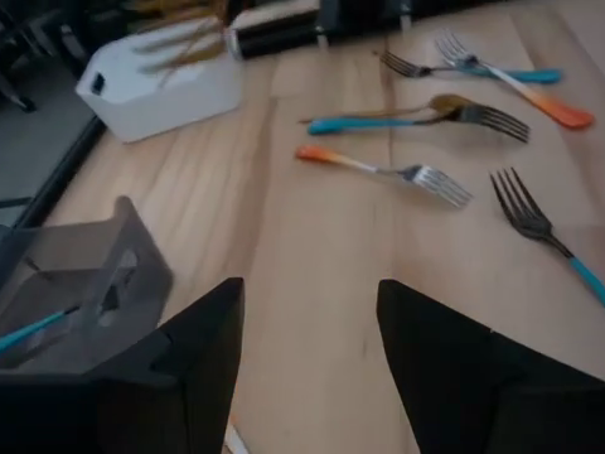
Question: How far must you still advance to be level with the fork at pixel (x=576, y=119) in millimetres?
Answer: 242 millimeters

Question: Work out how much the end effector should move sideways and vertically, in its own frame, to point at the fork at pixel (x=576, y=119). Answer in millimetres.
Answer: right by 228 millimeters, up by 29 millimeters

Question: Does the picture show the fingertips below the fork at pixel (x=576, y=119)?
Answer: yes

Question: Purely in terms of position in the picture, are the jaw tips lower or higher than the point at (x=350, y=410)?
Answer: higher

